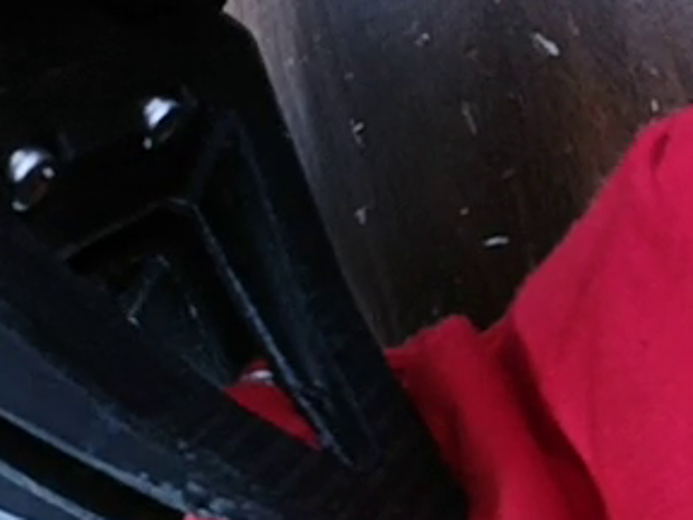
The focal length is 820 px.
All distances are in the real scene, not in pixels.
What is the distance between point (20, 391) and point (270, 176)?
40mm

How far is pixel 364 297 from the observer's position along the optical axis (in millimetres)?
140

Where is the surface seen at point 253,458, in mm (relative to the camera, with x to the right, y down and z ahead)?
(-9, 19, 79)

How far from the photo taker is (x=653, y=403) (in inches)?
2.97

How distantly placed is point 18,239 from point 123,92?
26 millimetres

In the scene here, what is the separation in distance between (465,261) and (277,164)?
34 mm

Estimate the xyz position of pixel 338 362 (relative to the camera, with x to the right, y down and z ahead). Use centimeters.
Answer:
(-0.1, 1.2, 9.2)

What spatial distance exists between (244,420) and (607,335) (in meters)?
0.038

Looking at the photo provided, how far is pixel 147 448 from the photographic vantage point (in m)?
0.076

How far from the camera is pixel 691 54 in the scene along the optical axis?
0.090m

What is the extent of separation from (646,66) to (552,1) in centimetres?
2.1

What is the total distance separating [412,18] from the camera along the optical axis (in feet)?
0.448

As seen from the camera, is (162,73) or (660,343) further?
(162,73)

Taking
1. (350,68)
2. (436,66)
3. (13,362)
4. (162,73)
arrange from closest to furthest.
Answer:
(13,362)
(162,73)
(436,66)
(350,68)

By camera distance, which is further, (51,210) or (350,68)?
(350,68)

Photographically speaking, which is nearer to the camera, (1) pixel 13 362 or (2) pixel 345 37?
(1) pixel 13 362

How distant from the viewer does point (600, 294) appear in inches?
3.20

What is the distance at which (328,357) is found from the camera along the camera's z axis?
0.303 feet

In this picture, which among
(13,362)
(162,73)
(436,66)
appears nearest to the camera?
(13,362)

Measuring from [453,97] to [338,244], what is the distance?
0.036 m

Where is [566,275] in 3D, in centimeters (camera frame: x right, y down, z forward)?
(2.4, 0.2, 8.6)

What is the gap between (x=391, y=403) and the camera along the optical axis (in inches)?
3.59

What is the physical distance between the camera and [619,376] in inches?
3.11
